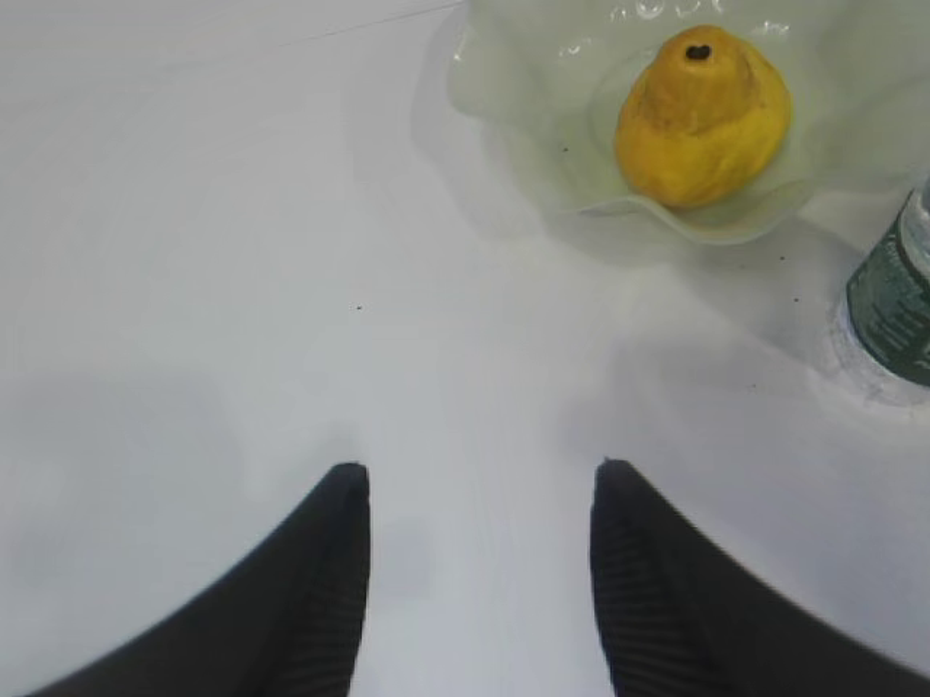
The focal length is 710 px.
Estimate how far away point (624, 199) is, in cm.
27.6
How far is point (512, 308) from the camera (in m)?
0.331
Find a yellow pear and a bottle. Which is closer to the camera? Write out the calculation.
Yellow pear: pixel (705, 116), depth ≈ 28.4 cm
Bottle: pixel (882, 315), depth ≈ 25.0 cm
Comparison: 25.0 < 28.4
Closer to the camera: bottle
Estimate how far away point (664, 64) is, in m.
0.274
